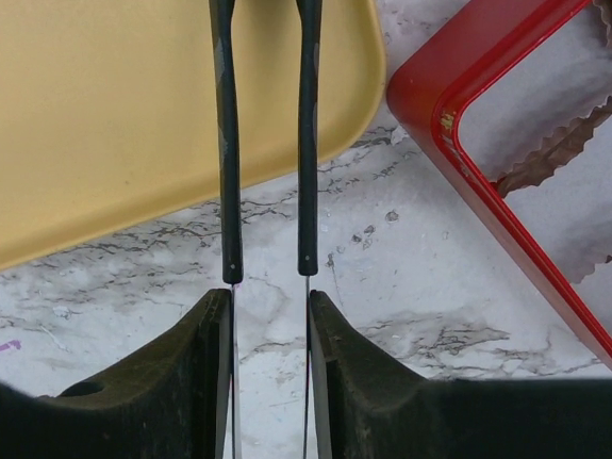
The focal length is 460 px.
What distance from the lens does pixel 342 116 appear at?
188 millimetres

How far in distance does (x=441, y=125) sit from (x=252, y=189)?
0.090 meters

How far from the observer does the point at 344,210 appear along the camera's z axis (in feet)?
0.694

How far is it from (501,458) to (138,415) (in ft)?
0.131

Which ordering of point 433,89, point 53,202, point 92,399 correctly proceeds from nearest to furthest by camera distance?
point 92,399 < point 433,89 < point 53,202

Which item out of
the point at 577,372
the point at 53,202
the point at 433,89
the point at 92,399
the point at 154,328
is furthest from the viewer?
the point at 577,372

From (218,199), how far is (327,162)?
0.050 metres

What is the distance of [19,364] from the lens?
0.228 meters

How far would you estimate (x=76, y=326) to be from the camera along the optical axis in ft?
0.729

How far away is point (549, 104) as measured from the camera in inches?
7.74

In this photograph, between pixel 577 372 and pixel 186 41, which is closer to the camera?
pixel 186 41

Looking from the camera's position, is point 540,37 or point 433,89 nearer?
point 540,37

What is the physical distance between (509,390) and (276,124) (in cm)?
16.7

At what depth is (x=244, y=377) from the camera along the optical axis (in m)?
0.245

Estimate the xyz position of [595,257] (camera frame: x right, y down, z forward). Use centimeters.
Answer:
(13.0, 1.3, 21.1)

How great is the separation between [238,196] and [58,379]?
0.550 ft

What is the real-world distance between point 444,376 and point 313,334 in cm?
17.9

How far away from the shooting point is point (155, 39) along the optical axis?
0.172 meters

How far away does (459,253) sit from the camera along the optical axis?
227 millimetres

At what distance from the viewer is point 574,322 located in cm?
21.3

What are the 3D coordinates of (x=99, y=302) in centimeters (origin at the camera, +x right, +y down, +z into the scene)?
(-10.0, 3.5, 21.8)

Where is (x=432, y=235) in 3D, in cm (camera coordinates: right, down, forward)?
(6.0, 0.3, 22.2)

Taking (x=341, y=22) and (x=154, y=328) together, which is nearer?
(x=341, y=22)
